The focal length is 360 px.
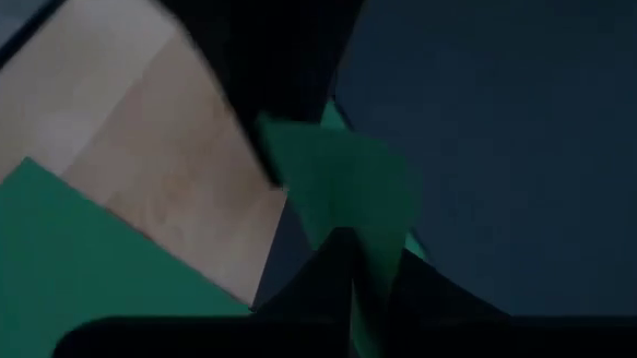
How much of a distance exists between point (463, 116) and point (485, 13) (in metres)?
0.083

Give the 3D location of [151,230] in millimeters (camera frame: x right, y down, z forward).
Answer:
(-96, 30, 202)

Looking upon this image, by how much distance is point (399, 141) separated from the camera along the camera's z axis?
8.09 inches

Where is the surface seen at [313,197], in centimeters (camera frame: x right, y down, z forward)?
(-0.2, 0.5, 10.7)

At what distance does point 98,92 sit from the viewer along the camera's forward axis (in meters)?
0.252

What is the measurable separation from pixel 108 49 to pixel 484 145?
0.275m

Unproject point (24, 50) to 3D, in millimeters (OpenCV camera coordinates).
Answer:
(-236, -103, 282)

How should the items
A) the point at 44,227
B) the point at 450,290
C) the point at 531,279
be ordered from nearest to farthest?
the point at 450,290
the point at 531,279
the point at 44,227

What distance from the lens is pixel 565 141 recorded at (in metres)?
0.192

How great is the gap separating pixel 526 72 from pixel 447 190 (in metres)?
0.093

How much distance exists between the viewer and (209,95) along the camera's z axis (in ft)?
0.778

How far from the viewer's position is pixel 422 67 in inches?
8.81

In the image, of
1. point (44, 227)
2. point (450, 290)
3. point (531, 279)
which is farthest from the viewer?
point (44, 227)

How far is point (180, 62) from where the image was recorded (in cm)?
25.2

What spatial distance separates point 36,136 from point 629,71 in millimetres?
380

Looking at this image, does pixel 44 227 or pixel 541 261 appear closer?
pixel 541 261

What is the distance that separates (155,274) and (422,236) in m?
0.143

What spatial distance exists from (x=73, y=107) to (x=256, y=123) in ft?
0.684

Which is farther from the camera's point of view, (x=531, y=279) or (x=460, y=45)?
(x=460, y=45)

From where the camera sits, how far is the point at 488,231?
0.587 feet

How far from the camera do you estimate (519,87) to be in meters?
0.209

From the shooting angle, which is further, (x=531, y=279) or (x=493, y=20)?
(x=493, y=20)

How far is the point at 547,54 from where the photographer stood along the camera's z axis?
0.216m
